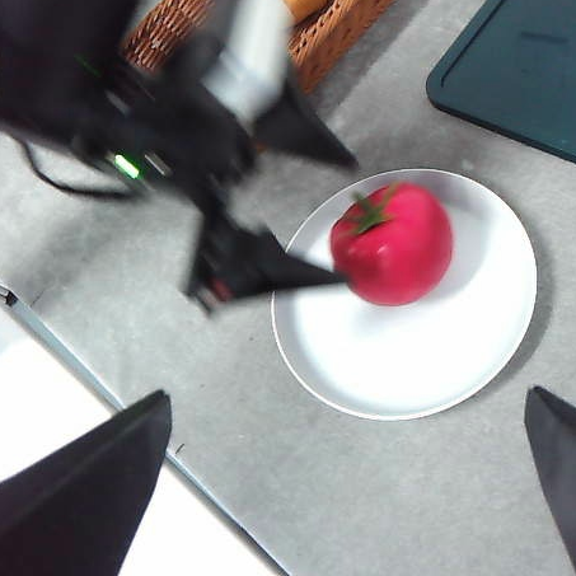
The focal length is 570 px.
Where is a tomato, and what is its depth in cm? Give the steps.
Location: (393, 244)
Endpoints: (373, 192), (413, 301)
Apparent size = sqrt((413 - 373)^2 + (301 - 192)^2) = 116 px
True size: about 7.2 cm
Distance = focal length * true size / apparent size = 570 * 7.2 / 116 = 35.4 cm
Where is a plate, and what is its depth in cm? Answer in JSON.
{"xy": [440, 347], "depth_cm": 37.6}
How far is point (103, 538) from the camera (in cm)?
9.5
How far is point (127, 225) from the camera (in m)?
0.529
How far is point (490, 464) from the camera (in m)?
0.340
